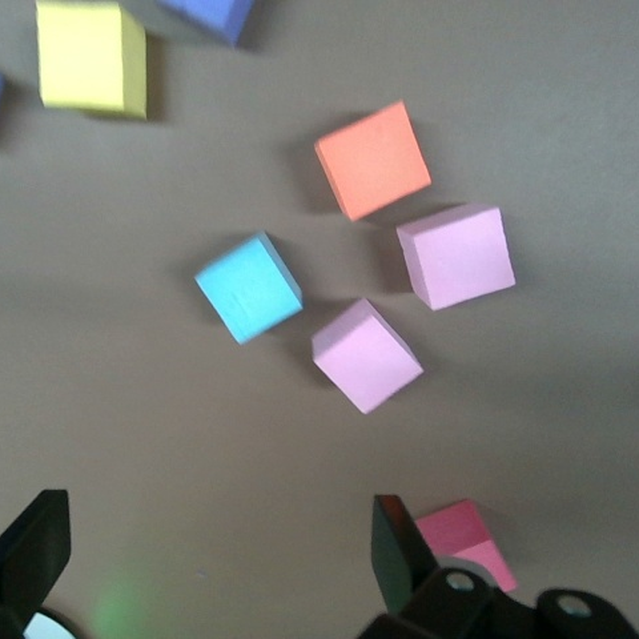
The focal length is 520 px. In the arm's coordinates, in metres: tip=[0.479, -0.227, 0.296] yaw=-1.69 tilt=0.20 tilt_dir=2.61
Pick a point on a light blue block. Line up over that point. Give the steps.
Light blue block: at (248, 285)
Going straight down, the gripper lands at: (267, 318)
Error right in the picture ~ -0.014 m
Error up in the picture ~ 0.026 m
Picture right, in the arm's axes = (cos(yaw), sin(yaw)) = (cos(-1.69), sin(-1.69)) = (-0.119, -0.993)
Picture up, in the arm's axes = (-sin(yaw), cos(yaw)) = (0.993, -0.119)
Move = error right * picture right + error up * picture up = -0.014 * (-0.119, -0.993) + 0.026 * (0.993, -0.119) = (0.027, 0.011) m
Goal = tip + move = (0.479, -0.227) + (0.027, 0.011) = (0.506, -0.216) m
Length of the move = sqrt(0.027**2 + 0.011**2) = 0.029 m
Already lined up (within 0.02 m)? 0.029 >= 0.02, so no
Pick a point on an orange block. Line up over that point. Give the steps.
Orange block: at (373, 163)
Going straight down, the gripper lands at: (267, 318)
Error right in the picture ~ 0.076 m
Error up in the picture ~ 0.115 m
Picture right, in the arm's axes = (cos(yaw), sin(yaw)) = (cos(-1.69), sin(-1.69)) = (-0.119, -0.993)
Picture up, in the arm's axes = (-sin(yaw), cos(yaw)) = (0.993, -0.119)
Move = error right * picture right + error up * picture up = 0.076 * (-0.119, -0.993) + 0.115 * (0.993, -0.119) = (0.105, -0.089) m
Goal = tip + move = (0.479, -0.227) + (0.105, -0.089) = (0.584, -0.316) m
Length of the move = sqrt(0.105**2 + (-0.089)**2) = 0.138 m
Already lined up (within 0.02 m)? 0.138 >= 0.02, so no
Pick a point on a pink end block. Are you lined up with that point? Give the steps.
Pink end block: at (455, 531)
Going straight down, the gripper lands at: (267, 318)
Error right in the picture ~ 0.172 m
Error up in the picture ~ -0.213 m
Picture right, in the arm's axes = (cos(yaw), sin(yaw)) = (cos(-1.69), sin(-1.69)) = (-0.119, -0.993)
Picture up, in the arm's axes = (-sin(yaw), cos(yaw)) = (0.993, -0.119)
Move = error right * picture right + error up * picture up = 0.172 * (-0.119, -0.993) + (-0.213) * (0.993, -0.119) = (-0.232, -0.145) m
Goal = tip + move = (0.479, -0.227) + (-0.232, -0.145) = (0.247, -0.372) m
Length of the move = sqrt((-0.232)**2 + (-0.145)**2) = 0.274 m
Lined up (within 0.02 m)? 0.274 >= 0.02, so no
